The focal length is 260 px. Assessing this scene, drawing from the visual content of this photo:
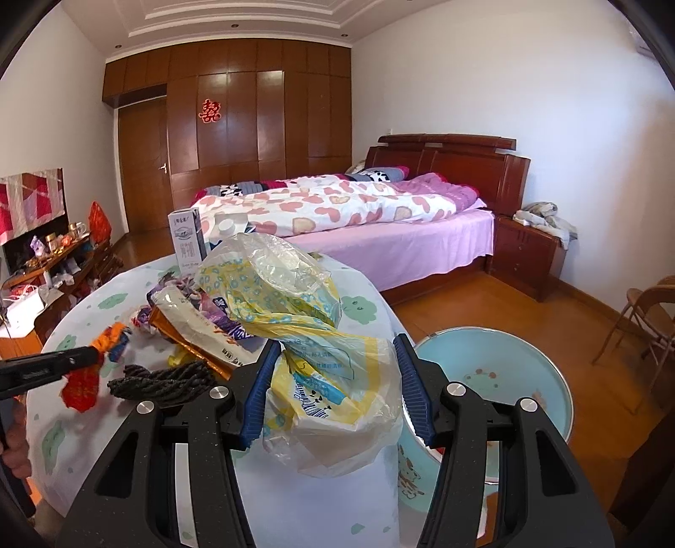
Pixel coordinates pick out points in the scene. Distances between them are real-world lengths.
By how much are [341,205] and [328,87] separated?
10.230ft

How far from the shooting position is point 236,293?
0.118 metres

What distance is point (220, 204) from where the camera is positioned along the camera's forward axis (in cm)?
131.3

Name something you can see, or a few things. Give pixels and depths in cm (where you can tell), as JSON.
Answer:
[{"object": "bed", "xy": [380, 211], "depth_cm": 130.0}, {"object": "folding chair", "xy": [646, 321]}, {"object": "light blue basin", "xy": [506, 371], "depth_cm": 29.9}, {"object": "cluttered sideboard", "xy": [55, 270]}]

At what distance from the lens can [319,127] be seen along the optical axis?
132.55 inches

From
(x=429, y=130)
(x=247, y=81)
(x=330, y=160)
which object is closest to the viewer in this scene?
(x=429, y=130)

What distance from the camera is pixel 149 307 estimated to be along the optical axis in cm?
24.1

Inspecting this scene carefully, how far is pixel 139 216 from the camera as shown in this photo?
305.0cm

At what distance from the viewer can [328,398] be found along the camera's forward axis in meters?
0.096

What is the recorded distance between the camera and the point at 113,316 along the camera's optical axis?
0.320m

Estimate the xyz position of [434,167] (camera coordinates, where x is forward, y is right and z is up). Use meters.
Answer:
(2.178, 0.951, 1.031)

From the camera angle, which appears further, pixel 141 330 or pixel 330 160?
pixel 330 160

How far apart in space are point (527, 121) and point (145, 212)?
15.413ft

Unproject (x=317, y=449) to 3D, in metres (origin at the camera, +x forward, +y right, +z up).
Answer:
(0.085, -0.006, -0.067)

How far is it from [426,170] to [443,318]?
1.590 meters

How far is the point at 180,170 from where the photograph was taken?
2766mm

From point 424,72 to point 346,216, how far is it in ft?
7.684
